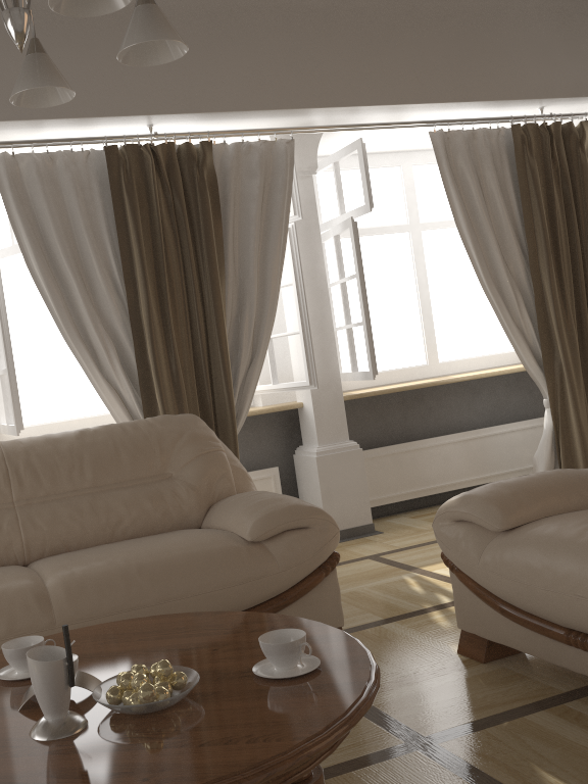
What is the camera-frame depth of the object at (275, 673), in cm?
198.3
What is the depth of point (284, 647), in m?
1.942
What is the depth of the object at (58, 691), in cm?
182.9
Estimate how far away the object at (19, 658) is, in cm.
223.2
